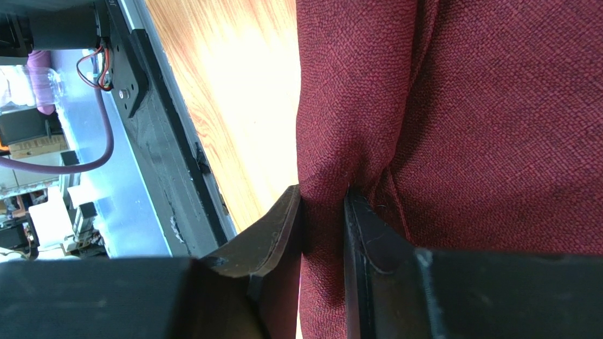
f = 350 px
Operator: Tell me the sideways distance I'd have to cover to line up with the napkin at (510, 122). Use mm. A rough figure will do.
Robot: My estimate is 55 millimeters to the right.
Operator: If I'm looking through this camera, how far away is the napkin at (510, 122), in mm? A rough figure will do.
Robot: 101 millimeters, roughly.
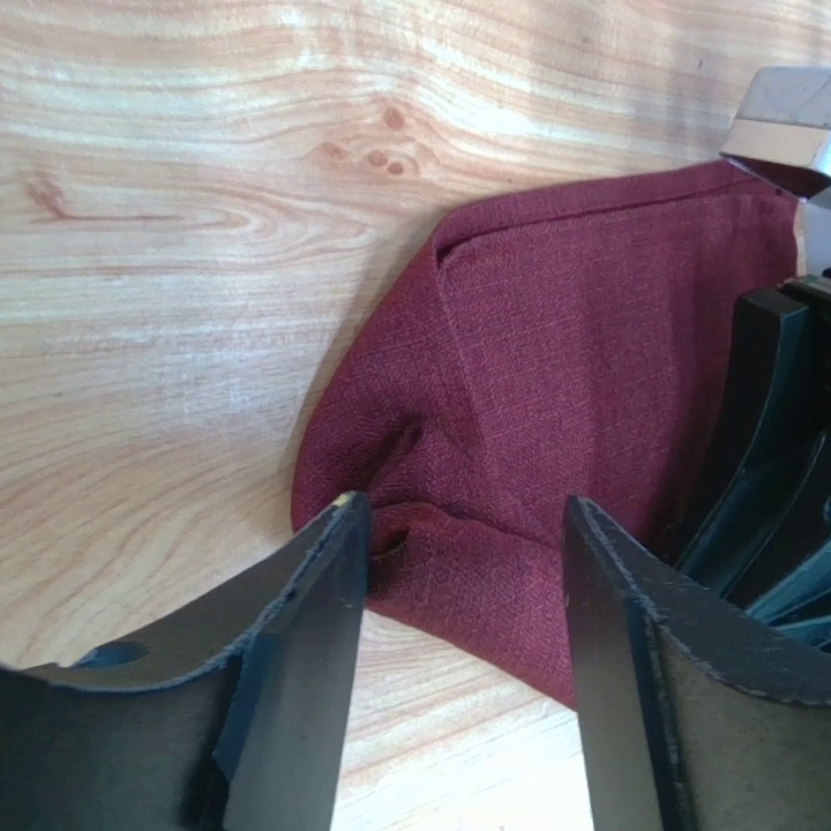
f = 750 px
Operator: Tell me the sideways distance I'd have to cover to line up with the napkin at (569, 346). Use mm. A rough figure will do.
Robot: My estimate is 29 millimeters to the right.
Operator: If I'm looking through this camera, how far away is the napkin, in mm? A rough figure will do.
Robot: 218 millimeters, roughly.
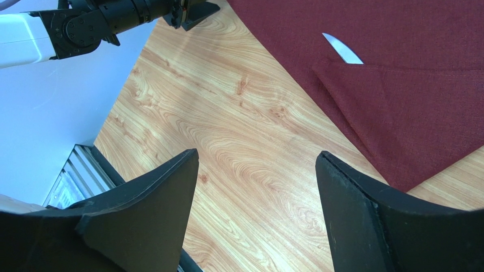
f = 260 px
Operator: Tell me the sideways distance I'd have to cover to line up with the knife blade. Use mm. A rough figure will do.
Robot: My estimate is 122 millimeters to the right.
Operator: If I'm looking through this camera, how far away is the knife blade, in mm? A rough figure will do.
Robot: 373 millimeters, roughly.
